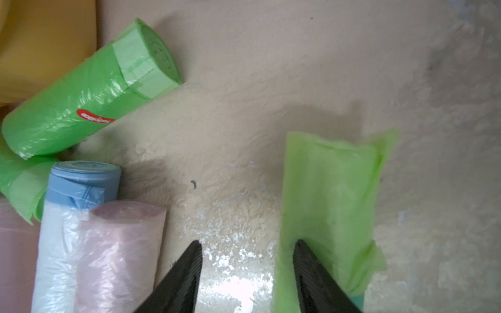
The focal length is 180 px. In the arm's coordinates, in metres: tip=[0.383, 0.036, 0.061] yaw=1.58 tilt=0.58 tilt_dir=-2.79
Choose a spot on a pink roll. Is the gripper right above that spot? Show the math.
Pink roll: at (122, 230)
Going straight down, the gripper lands at: (261, 228)
Offset right in the image ≈ -0.088 m
Offset up in the image ≈ 0.005 m
Image right, in the arm's axes = (cos(yaw), sin(yaw)) = (cos(1.58), sin(1.58)) = (-0.009, 1.000)
Image up, in the arm's axes = (-sin(yaw), cos(yaw)) = (-1.000, -0.009)
Move = offset right · image right + offset up · image up = -0.088 · (-0.009, 1.000) + 0.005 · (-1.000, -0.009) = (-0.004, -0.088) m
Target = tip + move = (0.383, 0.036) + (-0.004, -0.088) = (0.379, -0.052) m
Distance to move = √((-0.004)² + (-0.088)²) = 0.088 m
Lined up (within 0.02 m)? 0.088 ≥ 0.02, so no
